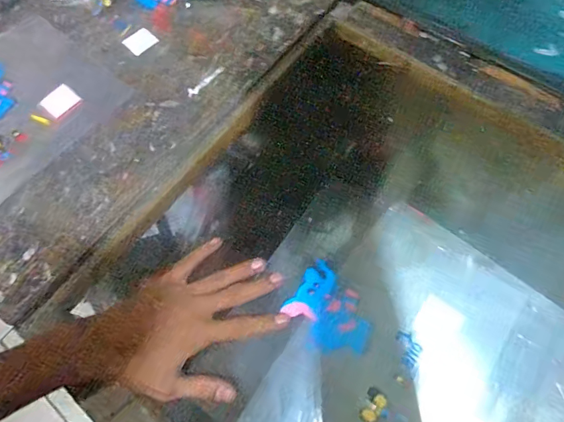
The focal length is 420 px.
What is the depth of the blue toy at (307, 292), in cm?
43.4
